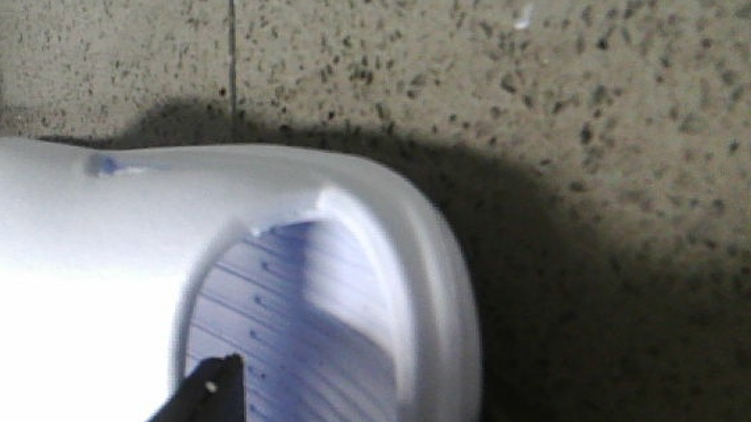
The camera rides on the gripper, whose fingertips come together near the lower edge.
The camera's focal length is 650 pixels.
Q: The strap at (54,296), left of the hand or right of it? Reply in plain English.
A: Confirmed: left.
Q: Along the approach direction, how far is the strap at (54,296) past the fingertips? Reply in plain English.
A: Estimated 2.9 cm.
